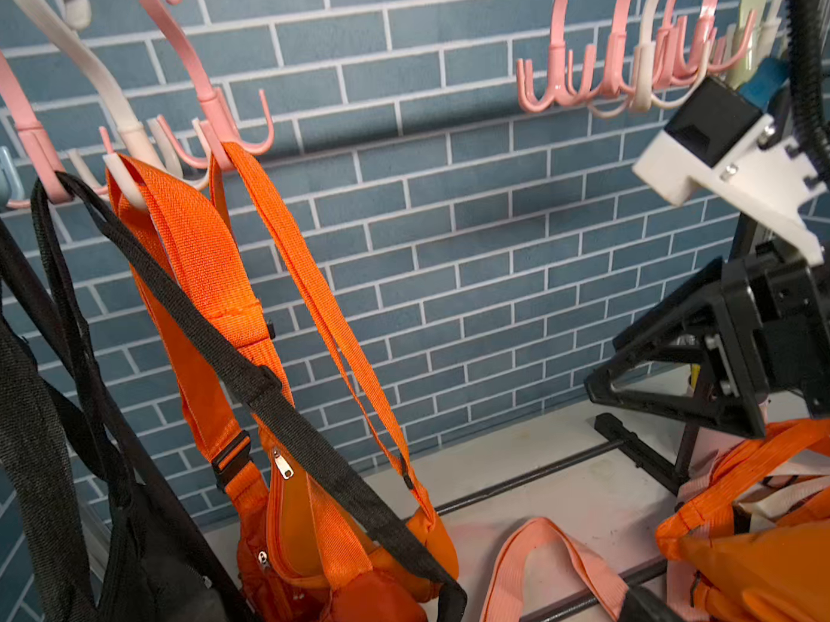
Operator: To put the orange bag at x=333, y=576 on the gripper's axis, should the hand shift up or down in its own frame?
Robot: In the tool frame, the vertical direction toward the orange bag at x=333, y=576 is down.
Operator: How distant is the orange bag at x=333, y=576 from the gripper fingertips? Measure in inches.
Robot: My estimate: 10 in.
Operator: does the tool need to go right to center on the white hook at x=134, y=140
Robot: no
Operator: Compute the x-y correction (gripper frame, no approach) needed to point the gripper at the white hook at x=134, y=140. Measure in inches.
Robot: Shift 7 in to the left and 4 in up.
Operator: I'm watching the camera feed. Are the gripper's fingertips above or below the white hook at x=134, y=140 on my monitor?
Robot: In the picture, the gripper's fingertips are below the white hook at x=134, y=140.
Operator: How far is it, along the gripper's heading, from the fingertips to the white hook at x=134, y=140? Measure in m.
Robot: Close to 0.22 m.
